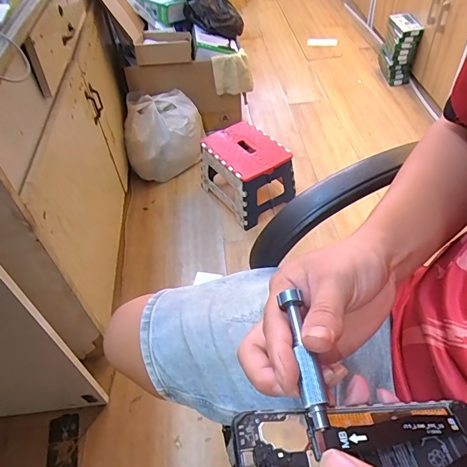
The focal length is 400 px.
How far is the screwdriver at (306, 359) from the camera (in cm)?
24.5
